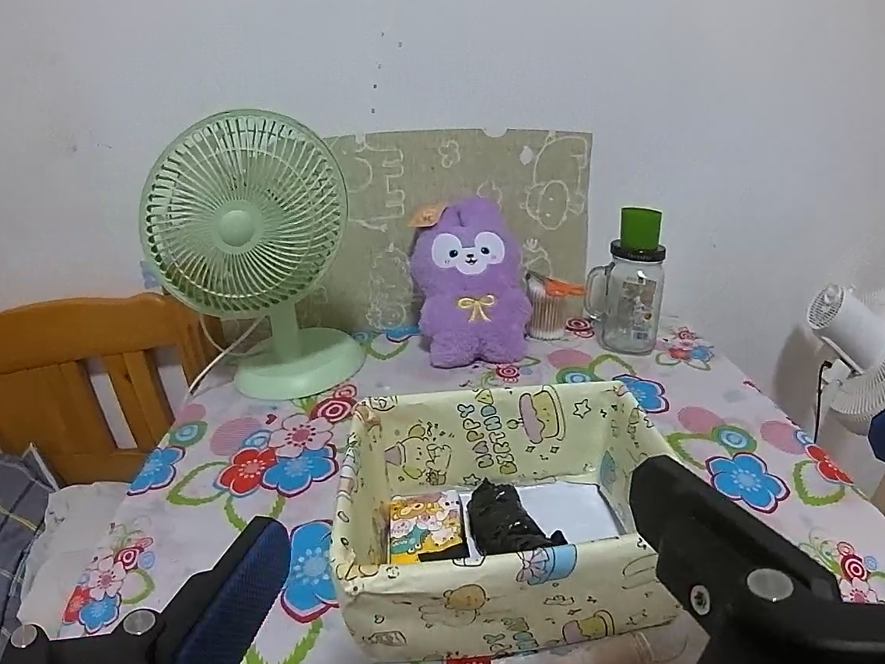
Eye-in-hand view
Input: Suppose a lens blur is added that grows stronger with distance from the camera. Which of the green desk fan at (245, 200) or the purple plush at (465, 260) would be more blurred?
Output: the purple plush
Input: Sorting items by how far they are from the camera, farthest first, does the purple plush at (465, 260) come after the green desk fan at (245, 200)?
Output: no
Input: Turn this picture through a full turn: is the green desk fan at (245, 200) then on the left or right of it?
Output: left
